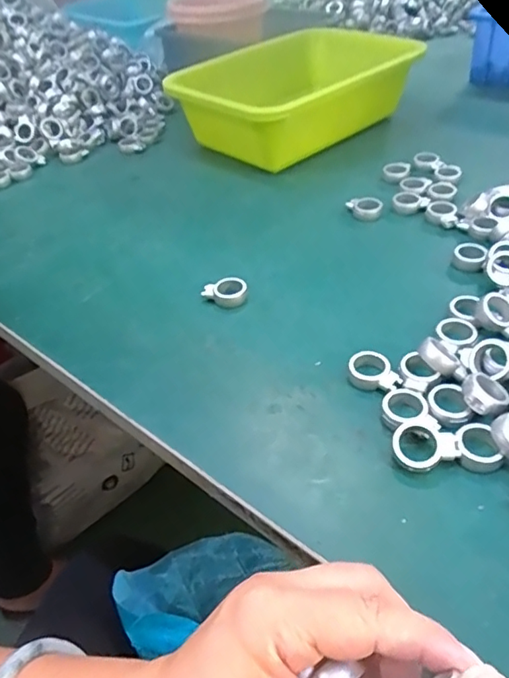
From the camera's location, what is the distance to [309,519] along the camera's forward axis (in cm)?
26.5

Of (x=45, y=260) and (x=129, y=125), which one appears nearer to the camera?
(x=45, y=260)

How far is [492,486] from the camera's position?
0.270m

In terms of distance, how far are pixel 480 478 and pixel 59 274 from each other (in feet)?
1.183

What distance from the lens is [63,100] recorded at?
67.9 cm

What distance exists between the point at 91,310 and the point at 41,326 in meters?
0.038

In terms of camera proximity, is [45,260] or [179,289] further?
[45,260]

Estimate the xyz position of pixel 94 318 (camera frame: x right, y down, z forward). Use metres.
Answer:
(-0.123, -0.016, 0.404)

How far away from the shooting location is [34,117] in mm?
648

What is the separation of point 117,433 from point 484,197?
2.491ft

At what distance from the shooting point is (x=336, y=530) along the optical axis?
0.853 feet

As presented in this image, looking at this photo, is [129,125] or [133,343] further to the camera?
[129,125]

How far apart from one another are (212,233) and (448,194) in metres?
0.220

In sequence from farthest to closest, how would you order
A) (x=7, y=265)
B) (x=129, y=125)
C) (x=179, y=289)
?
(x=129, y=125)
(x=7, y=265)
(x=179, y=289)

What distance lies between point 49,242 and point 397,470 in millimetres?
377

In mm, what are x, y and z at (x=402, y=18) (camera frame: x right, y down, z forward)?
(244, -530, 868)

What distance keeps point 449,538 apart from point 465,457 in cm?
4.4

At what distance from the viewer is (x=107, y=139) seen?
0.660 m

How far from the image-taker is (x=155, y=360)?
364 mm

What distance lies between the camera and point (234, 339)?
373mm

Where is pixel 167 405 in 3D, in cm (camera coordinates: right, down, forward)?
(-5.5, 4.2, 33.4)

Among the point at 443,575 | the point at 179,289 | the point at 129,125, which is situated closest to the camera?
the point at 443,575

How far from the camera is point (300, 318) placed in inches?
15.17
